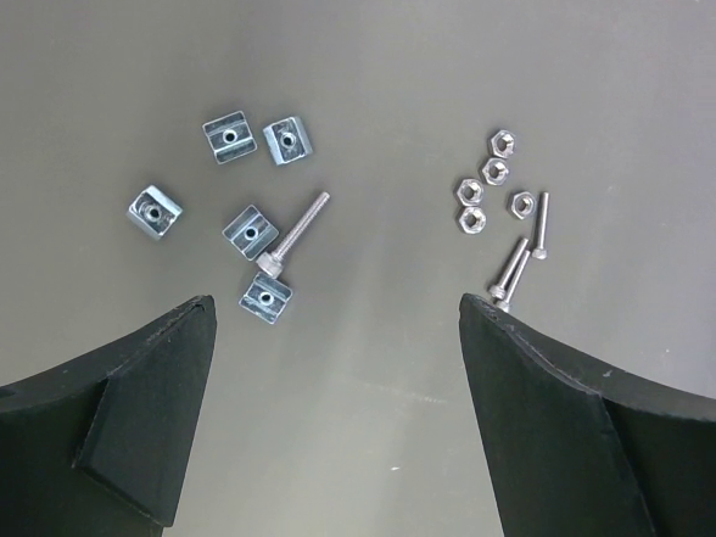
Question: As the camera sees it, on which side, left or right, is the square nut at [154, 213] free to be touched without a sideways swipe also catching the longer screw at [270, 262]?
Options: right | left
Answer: left

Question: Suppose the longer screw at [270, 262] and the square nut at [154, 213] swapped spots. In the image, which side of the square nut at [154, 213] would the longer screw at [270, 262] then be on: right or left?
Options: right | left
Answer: left

